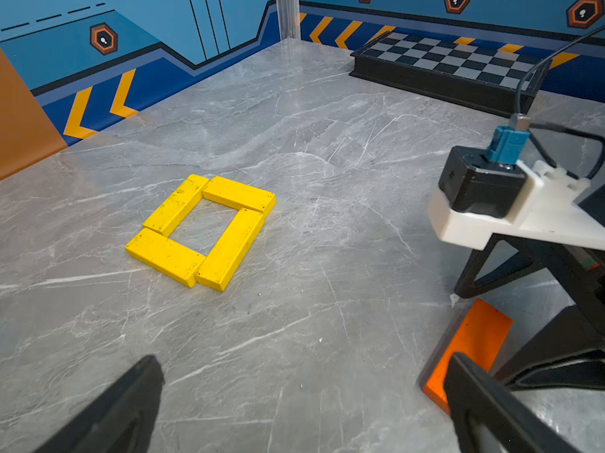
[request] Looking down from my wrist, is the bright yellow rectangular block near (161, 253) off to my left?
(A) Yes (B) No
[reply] A
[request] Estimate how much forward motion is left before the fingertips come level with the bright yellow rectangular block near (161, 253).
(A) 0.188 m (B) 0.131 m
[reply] A
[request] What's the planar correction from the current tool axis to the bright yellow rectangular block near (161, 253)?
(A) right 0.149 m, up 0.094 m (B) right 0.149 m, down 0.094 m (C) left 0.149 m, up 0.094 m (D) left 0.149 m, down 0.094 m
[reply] D
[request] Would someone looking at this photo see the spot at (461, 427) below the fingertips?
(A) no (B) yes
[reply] B
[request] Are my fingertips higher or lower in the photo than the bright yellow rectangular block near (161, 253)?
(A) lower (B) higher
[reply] A
